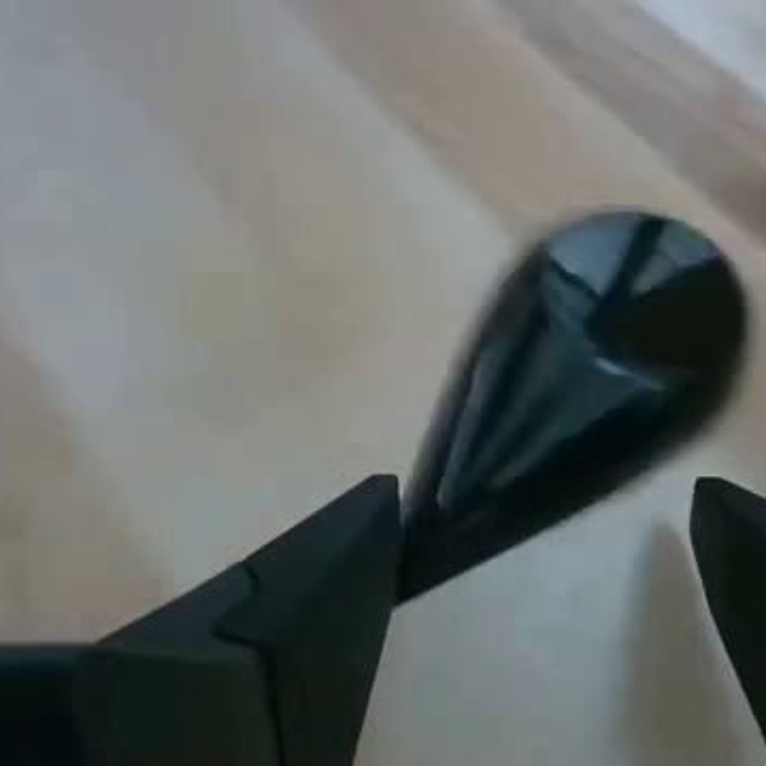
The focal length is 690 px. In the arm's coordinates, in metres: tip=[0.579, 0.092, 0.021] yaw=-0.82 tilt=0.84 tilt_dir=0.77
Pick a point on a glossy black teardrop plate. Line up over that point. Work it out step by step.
Glossy black teardrop plate: pixel (598, 364)
Where the gripper would land: (545, 520)
Error right in the image ≈ 0.011 m
Error up in the image ≈ 0.029 m
Image right, in the arm's axes = (cos(yaw), sin(yaw)) = (cos(-0.82), sin(-0.82)) = (0.682, -0.731)
Image up, in the arm's axes = (-sin(yaw), cos(yaw)) = (0.731, 0.682)
Move = error right * image right + error up * image up = 0.011 * (0.682, -0.731) + 0.029 * (0.731, 0.682) = (0.029, 0.012) m
Goal = tip + move = (0.579, 0.092) + (0.029, 0.012) = (0.608, 0.104) m
Length of the move = sqrt(0.029^2 + 0.012^2) = 0.031 m
Lined up already (within 0.02 m)? 0.031 >= 0.02, so no
